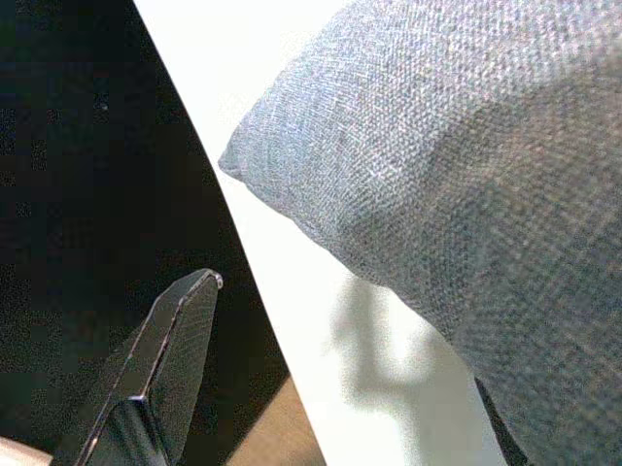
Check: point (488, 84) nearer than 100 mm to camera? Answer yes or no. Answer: Yes
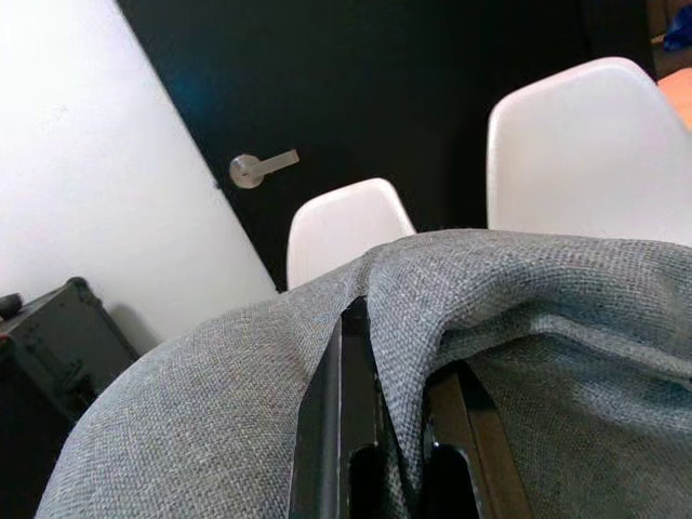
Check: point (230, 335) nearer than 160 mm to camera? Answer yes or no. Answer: Yes
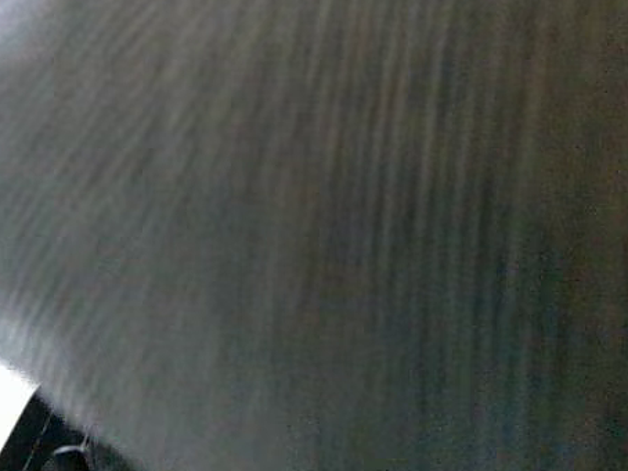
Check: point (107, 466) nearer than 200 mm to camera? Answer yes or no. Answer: Yes
